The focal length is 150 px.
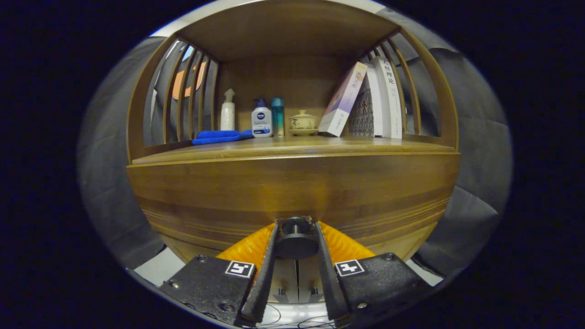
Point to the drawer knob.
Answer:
[296, 241]

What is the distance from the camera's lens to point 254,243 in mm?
98

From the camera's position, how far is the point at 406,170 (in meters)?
0.13

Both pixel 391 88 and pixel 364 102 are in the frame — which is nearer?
pixel 391 88

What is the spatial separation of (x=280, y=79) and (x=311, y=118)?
0.681 feet

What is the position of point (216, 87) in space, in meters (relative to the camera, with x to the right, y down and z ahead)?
(-0.281, -0.318, 0.384)

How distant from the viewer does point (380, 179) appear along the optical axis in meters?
0.13

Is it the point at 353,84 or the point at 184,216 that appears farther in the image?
the point at 353,84

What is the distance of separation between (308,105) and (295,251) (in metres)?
0.46

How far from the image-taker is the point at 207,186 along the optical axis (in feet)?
0.41

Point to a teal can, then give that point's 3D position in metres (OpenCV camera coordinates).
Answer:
(278, 117), at (-0.056, -0.172, 0.426)

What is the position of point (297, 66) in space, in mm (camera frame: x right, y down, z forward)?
(4, -401, 394)

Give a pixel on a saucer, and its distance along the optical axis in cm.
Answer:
[303,131], 38.5 cm

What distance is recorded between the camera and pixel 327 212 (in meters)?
0.14

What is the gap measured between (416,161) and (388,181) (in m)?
0.05

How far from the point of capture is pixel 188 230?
0.14 meters

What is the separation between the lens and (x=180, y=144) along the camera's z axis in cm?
26.1

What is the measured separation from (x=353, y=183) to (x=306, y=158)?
52 mm

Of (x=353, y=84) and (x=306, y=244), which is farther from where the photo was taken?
(x=353, y=84)

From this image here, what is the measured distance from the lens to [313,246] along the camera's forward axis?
3.96 inches
